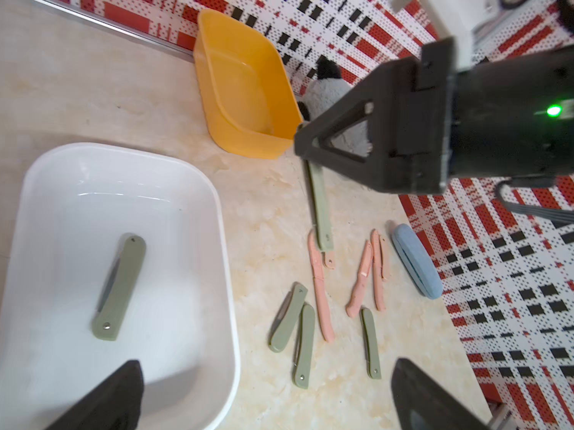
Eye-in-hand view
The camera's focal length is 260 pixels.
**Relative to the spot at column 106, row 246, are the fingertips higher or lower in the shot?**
lower

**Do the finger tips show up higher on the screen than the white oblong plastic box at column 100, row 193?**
no

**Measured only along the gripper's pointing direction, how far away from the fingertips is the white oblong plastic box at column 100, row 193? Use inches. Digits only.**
8.2

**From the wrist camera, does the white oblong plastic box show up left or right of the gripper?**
left

